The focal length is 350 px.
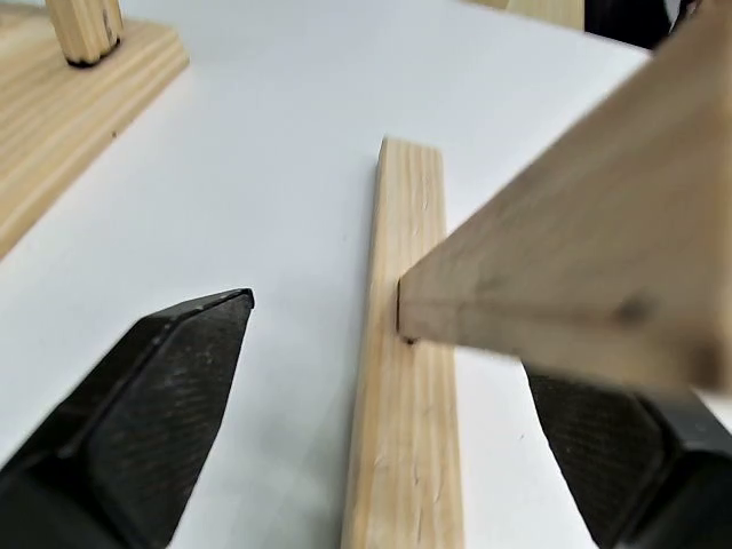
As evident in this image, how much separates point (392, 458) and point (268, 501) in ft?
0.157

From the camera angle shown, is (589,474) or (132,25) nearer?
(589,474)

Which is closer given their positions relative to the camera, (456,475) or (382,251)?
(456,475)

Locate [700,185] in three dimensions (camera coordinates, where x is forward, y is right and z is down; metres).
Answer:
(0.031, 0.029, -0.009)

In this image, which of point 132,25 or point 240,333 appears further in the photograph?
point 132,25

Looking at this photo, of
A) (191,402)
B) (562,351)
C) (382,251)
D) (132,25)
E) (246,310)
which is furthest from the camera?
(132,25)

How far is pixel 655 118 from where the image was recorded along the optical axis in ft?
0.116

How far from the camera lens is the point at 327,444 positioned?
13.0 centimetres

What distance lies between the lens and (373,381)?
0.120 meters

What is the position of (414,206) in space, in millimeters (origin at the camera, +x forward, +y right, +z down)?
(177, 21, -40)

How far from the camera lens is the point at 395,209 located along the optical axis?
0.567 feet

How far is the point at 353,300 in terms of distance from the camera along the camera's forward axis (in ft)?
0.548

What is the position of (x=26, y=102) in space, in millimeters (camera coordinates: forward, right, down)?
(188, -192, -100)

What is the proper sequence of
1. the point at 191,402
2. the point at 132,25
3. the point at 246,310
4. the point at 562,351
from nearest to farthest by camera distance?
the point at 562,351 < the point at 191,402 < the point at 246,310 < the point at 132,25

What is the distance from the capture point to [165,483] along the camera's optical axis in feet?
0.199

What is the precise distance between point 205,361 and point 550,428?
0.078 meters

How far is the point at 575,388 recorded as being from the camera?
7.0cm

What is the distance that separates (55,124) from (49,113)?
0.011 metres

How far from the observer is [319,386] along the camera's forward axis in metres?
0.141

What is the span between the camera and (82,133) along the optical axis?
0.619 feet

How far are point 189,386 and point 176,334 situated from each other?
0.036 ft

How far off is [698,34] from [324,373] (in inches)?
5.43

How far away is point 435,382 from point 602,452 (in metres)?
0.062
